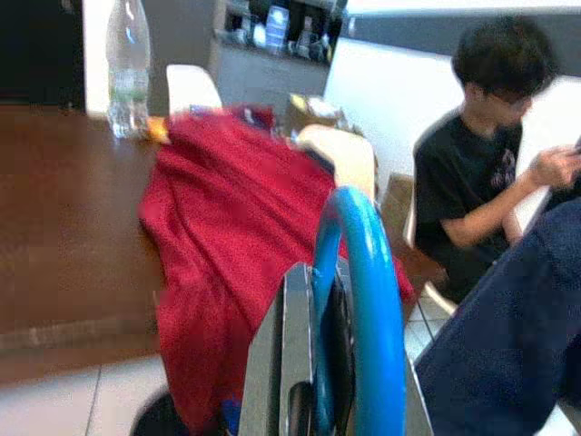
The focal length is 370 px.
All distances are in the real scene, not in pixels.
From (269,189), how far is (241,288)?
130 millimetres

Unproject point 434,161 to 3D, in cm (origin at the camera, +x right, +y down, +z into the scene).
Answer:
(38.8, -15.1, 99.3)

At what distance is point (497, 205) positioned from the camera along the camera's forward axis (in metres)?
0.967

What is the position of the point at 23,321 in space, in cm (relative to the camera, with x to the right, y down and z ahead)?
(-24.6, 9.6, 33.9)

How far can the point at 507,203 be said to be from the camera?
37.25 inches

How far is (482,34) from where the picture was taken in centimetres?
88.1

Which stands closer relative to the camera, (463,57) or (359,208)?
(359,208)

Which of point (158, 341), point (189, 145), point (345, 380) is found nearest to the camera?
point (345, 380)

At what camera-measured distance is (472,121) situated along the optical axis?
97.6 centimetres

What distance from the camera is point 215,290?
37.8 cm

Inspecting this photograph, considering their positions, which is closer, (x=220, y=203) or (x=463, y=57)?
(x=220, y=203)

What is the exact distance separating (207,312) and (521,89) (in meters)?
0.875

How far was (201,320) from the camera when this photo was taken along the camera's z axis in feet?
1.188

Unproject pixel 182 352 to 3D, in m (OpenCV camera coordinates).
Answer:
(-0.103, 0.131, 0.354)

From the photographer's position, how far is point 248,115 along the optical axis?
22.22 inches

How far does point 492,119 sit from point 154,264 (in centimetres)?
88.5

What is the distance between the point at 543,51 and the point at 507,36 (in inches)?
3.38

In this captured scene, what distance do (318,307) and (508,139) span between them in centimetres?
117.7

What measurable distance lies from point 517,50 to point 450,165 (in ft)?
0.991

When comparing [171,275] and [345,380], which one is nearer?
[345,380]

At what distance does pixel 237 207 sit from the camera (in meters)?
0.439

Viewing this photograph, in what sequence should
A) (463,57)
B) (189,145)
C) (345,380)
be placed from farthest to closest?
(463,57)
(189,145)
(345,380)

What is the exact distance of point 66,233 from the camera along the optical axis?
0.467 metres
